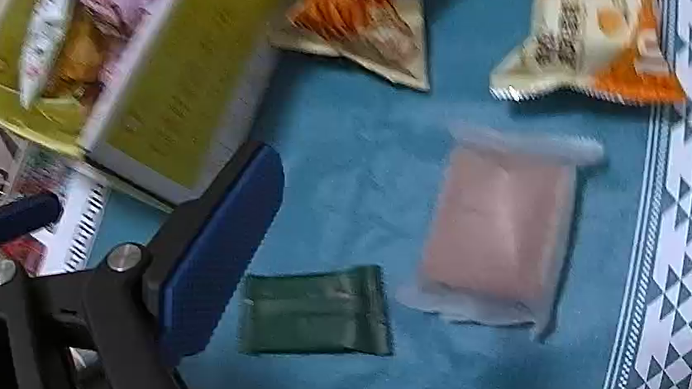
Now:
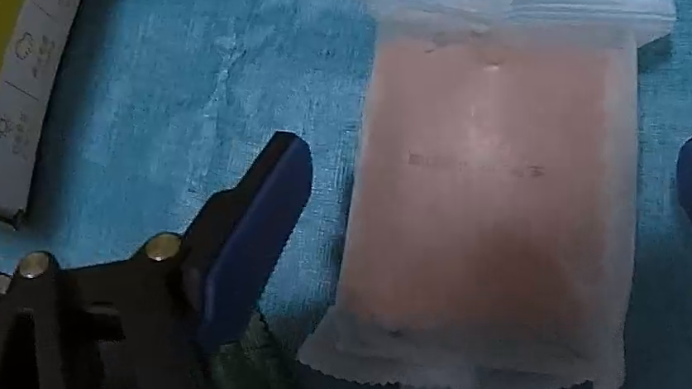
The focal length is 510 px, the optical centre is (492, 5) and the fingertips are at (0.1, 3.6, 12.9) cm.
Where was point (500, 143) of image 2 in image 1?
[504, 207]
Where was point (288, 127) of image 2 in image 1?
[401, 186]
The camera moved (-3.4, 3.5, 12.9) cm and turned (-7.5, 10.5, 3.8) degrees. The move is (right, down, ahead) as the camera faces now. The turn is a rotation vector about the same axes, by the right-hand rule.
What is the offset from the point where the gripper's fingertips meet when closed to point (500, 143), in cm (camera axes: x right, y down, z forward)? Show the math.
Match in image 1: (504, 207)
Lens distortion: small
Without the rotation = (504, 207) rotated by (7.5, -10.5, -3.8) degrees = (422, 137)
Disparity in x = 422 - 500 = -78 px
Pixels from centre = 422 - 492 = -70 px
Depth = (focal length · move right - pixels from centre · move ahead) / disparity = (510 · (-3.4) - (-70) · 12.9) / (-78) = (-1734 - (-903)) / (-78) = -831 / (-78) = 10.7 cm
Right of the camera = (x - centre x) · depth / focal length = (500 - 492) · 10.7 / 510 = 0.2 cm
Down from the camera = (y - centre y) · depth / focal length = (143 - 5) · 10.7 / 510 = 2.9 cm
From the fingertips = (right, down, depth) - fingertips = (0.2, 2.9, 10.7) - (0.1, 3.6, 12.9) = (0.1, -0.7, -2.2) cm
Would closing now pinch that exact spot? maybe
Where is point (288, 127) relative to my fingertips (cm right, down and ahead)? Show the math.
Match in image 1: (401, 186)
Lens distortion: too large to triangulate
Estimated depth ≈ 13.8 cm
Right of the camera ≈ -6.0 cm
Down from the camera ≈ 3.6 cm
From the fingertips = (right, down, depth) - fingertips = (-6.0, 3.6, 13.8) - (0.1, 3.6, 12.9) = (-6.1, 0.0, 0.9) cm
Would closing now pinch that exact spot? no
